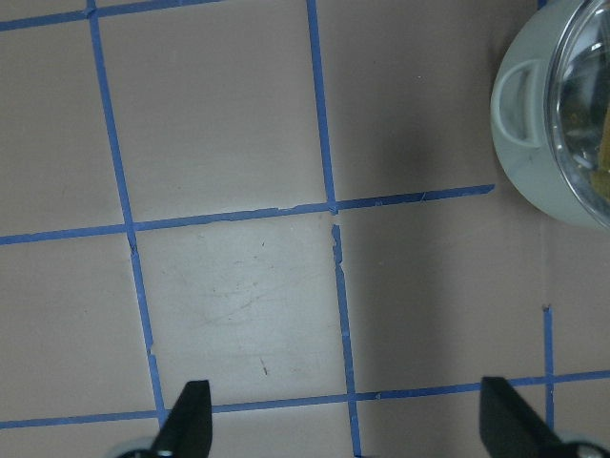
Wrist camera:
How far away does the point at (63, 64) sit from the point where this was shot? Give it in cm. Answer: About 48.7 centimetres.
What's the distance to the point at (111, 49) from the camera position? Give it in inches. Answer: About 19.0 inches.
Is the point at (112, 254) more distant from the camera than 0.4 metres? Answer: Yes
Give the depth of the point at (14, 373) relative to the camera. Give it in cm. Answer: It's 54.9 centimetres away.
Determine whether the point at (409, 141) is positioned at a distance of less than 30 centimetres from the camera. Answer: No
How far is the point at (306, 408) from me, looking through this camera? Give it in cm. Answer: The depth is 54.7 centimetres.
